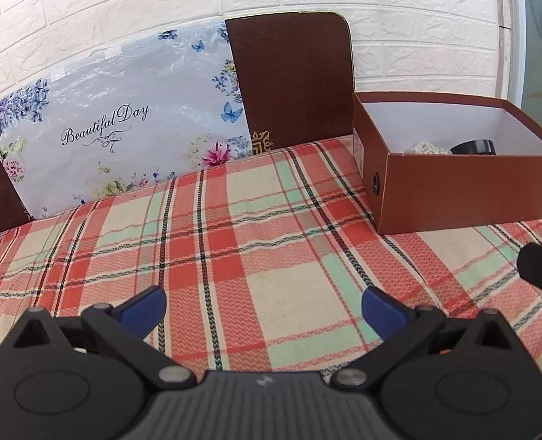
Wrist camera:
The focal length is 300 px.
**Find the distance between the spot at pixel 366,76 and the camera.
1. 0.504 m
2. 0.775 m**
1.

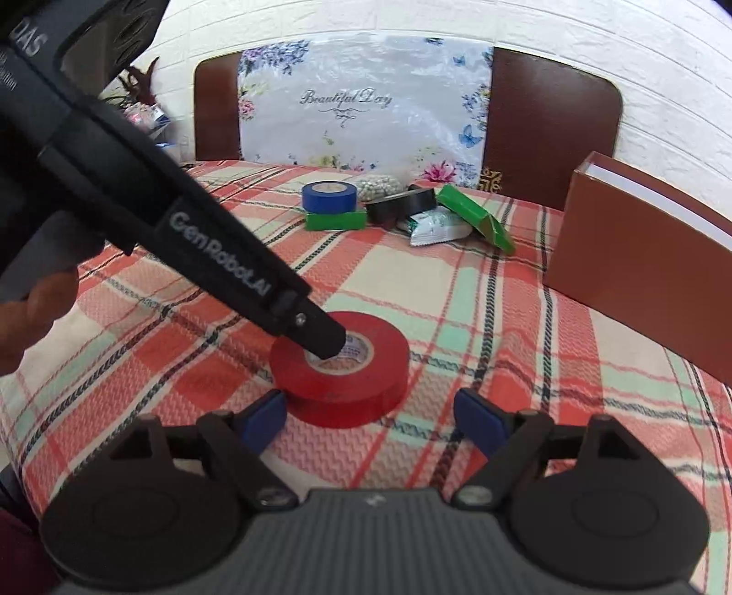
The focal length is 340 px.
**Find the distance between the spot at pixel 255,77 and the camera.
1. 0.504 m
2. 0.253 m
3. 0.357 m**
1.

